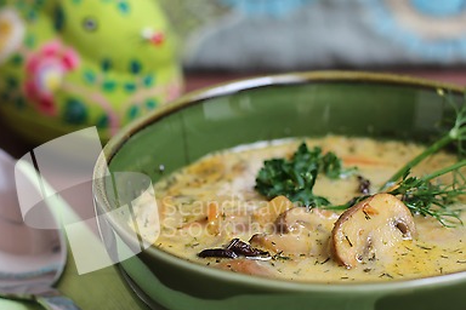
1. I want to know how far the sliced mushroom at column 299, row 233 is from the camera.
0.454 m
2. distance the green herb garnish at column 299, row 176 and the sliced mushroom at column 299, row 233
0.043 m
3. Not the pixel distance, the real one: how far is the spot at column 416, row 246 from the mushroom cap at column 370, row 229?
0.019 m
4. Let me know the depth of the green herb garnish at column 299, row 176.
0.492 m
